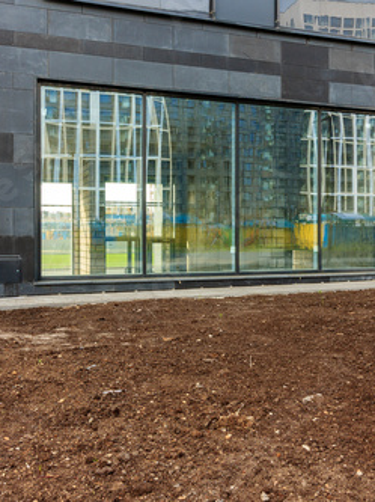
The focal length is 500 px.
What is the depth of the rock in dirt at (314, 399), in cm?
363.5
